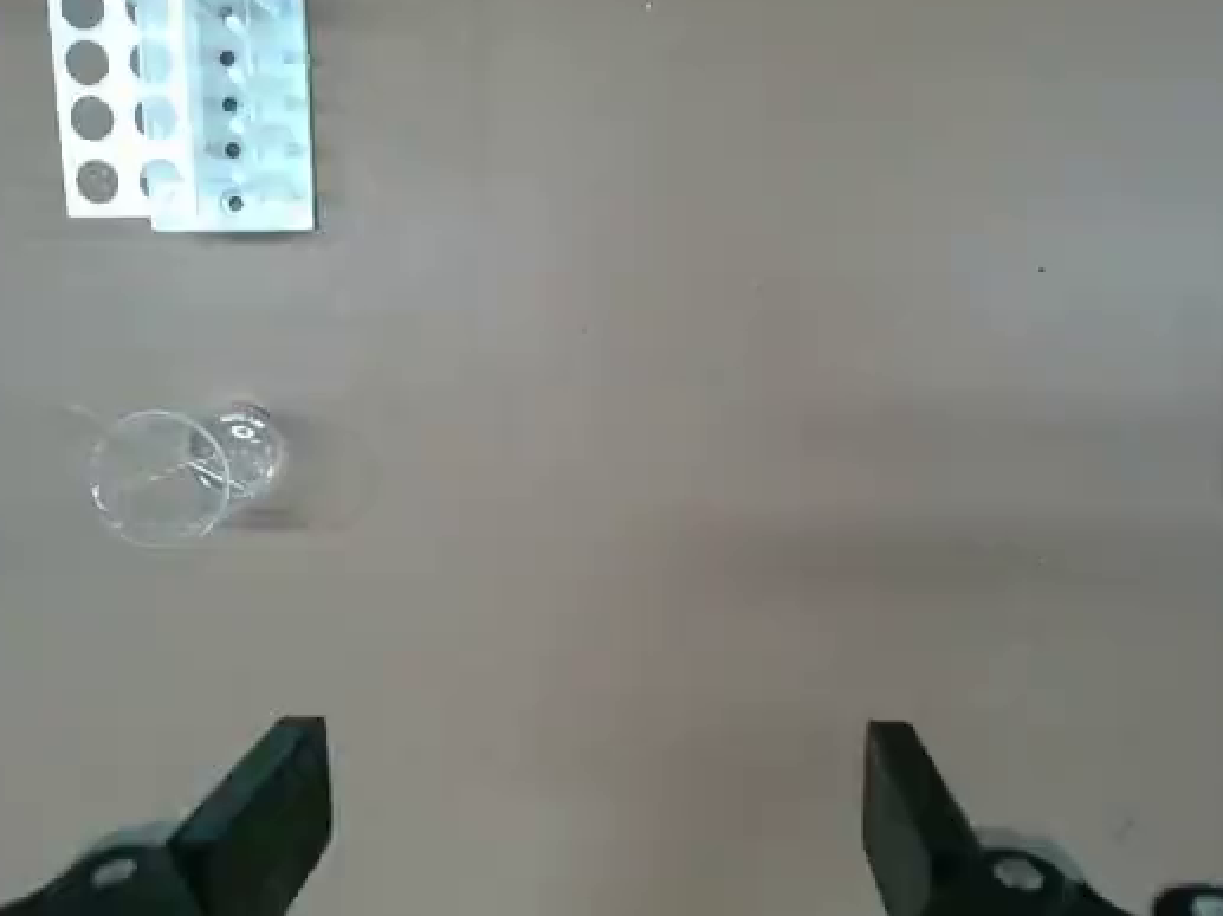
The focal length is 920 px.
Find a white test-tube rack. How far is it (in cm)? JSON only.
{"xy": [185, 46], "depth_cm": 47.8}
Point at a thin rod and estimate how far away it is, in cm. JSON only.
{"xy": [218, 479], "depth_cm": 59.8}
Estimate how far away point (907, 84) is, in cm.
57.8
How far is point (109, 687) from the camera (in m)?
0.619
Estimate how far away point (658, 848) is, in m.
0.639
